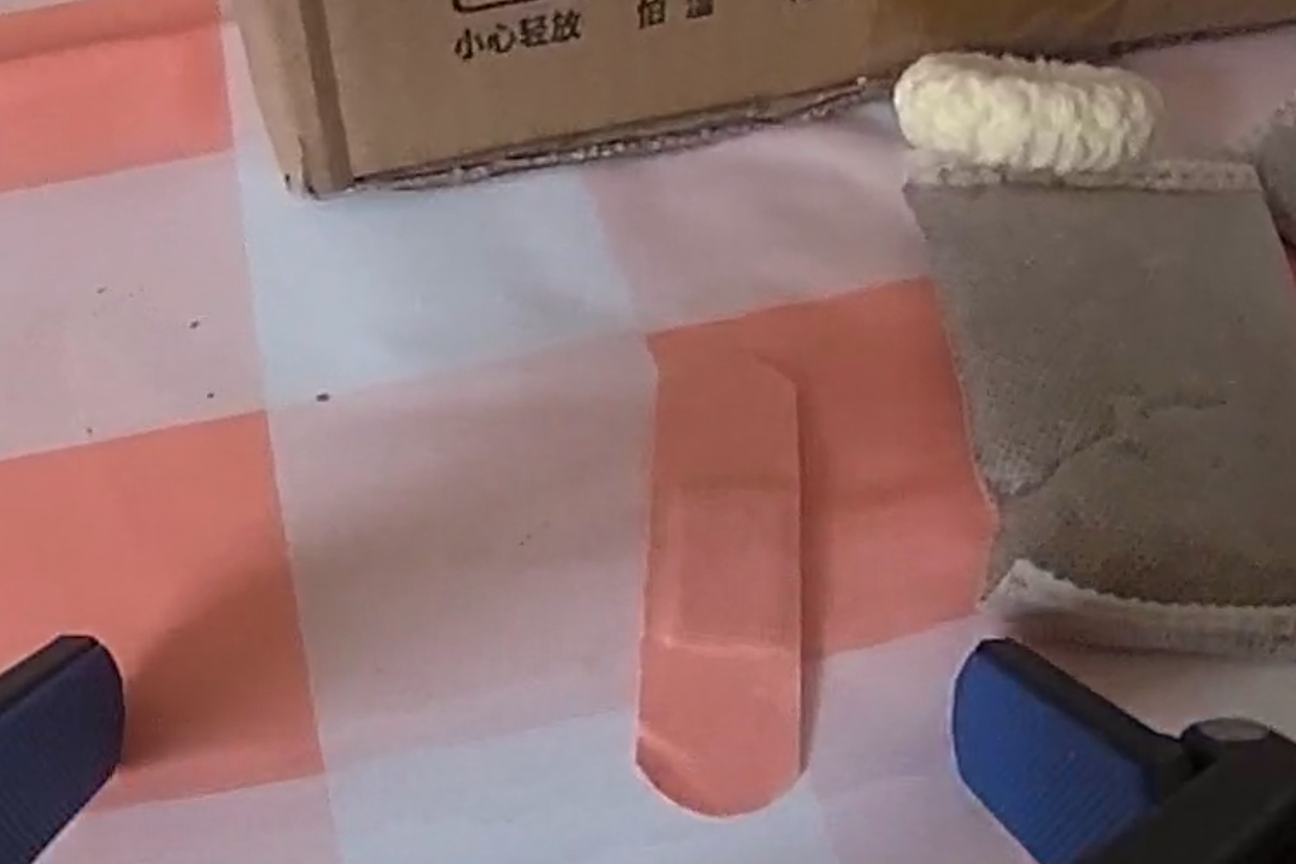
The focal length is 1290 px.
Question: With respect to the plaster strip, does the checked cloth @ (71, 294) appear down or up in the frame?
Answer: Up.

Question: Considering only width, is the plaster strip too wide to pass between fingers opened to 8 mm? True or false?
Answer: True.

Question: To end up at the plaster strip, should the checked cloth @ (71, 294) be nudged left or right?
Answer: Right.

